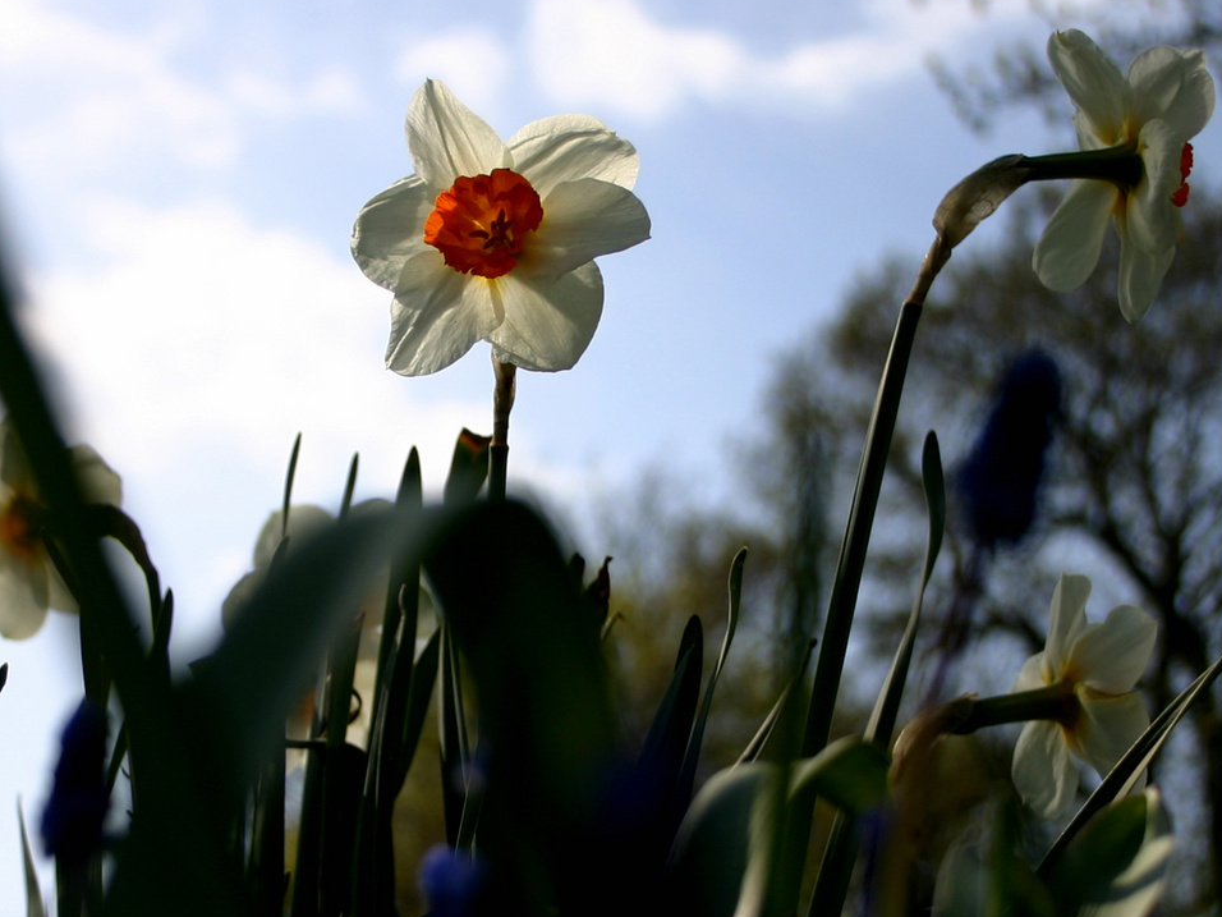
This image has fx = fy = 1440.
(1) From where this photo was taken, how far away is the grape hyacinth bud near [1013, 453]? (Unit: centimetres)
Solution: 32 cm
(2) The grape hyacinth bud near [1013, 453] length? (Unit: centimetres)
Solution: 5 cm
